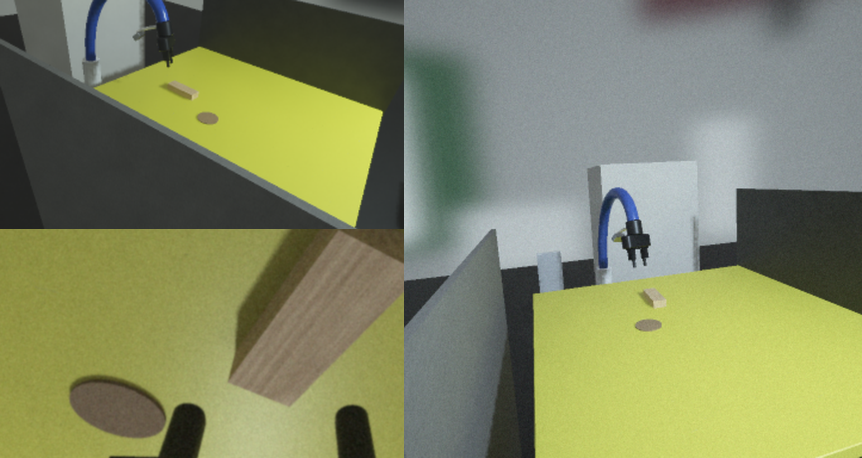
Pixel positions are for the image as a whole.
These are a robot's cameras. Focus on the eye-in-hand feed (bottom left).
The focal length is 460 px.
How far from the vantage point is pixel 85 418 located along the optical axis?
0.48 m

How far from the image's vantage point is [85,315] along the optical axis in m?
0.37

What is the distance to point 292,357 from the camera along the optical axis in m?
0.30

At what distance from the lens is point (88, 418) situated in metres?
0.48

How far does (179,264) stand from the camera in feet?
1.01

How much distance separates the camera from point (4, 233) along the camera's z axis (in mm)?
326

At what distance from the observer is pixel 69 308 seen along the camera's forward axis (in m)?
0.37

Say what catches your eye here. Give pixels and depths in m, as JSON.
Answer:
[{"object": "coaster", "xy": [118, 409], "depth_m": 0.455}, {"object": "block", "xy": [325, 304], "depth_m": 0.264}]
